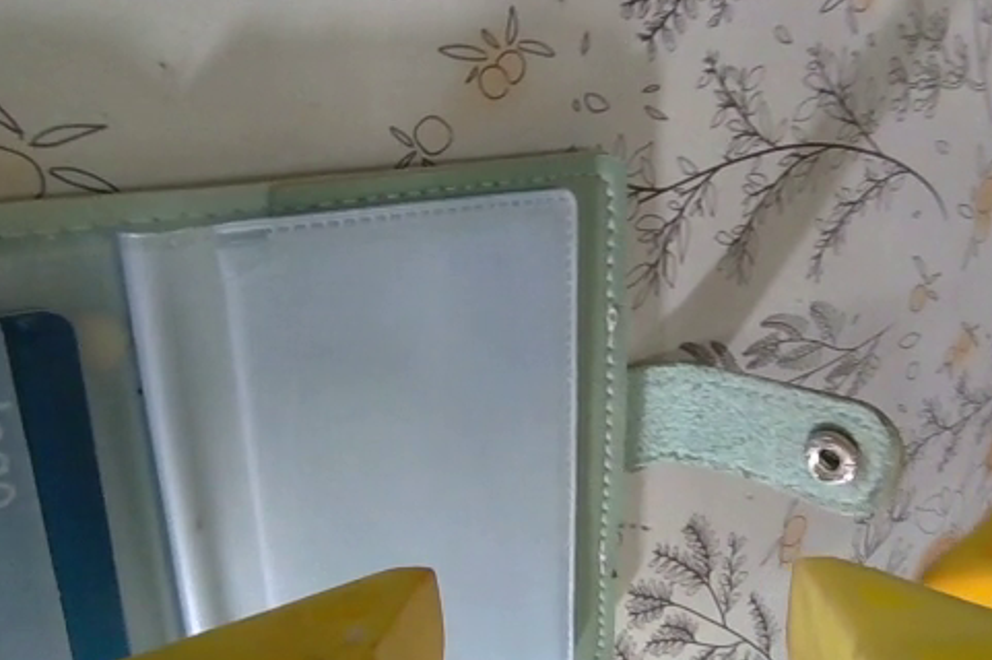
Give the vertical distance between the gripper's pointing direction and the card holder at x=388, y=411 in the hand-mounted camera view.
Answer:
1.0 cm up.
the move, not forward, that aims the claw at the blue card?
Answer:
6.1 cm left / 1.6 cm up.
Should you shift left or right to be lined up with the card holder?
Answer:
Left.
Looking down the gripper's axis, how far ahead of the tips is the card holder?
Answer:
2.6 cm.
